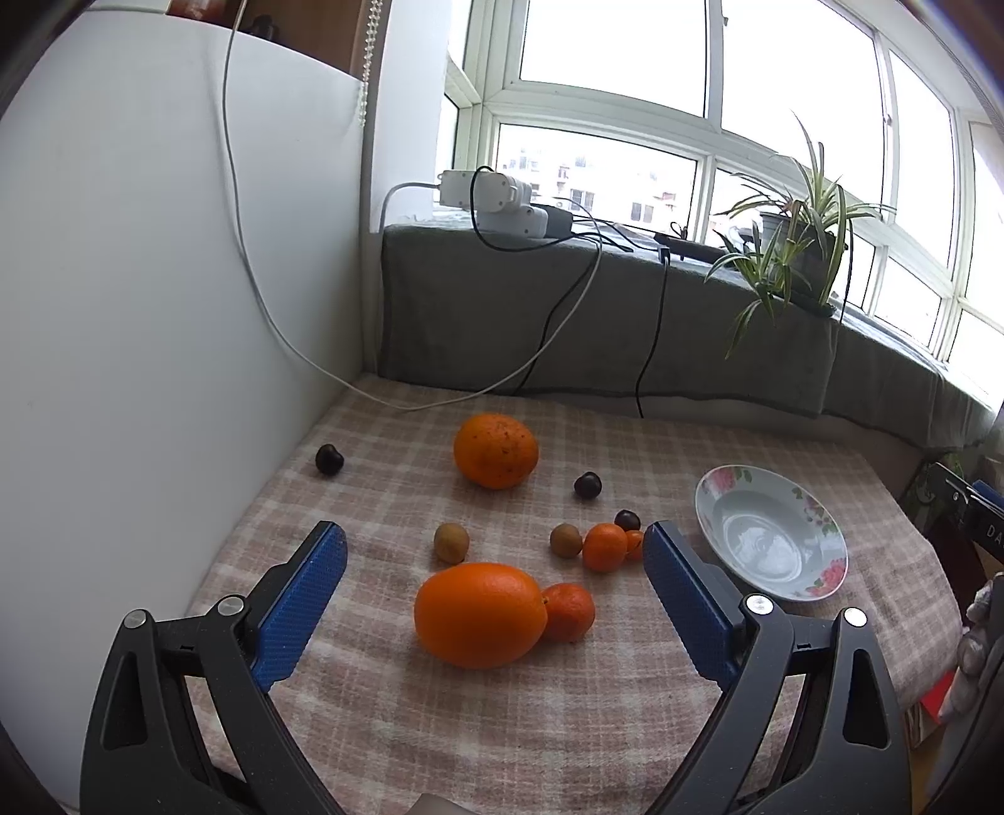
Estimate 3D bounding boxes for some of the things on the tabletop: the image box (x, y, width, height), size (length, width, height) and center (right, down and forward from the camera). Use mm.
- large orange fruit: [414, 563, 133, 106]; [69, 47, 60]; [-13, 124, 191] mm
- large orange fruit: [582, 523, 47, 49]; [32, 23, 31]; [75, 107, 265] mm
- brown longan fruit: [550, 523, 33, 36]; [24, 18, 16]; [49, 104, 280] mm

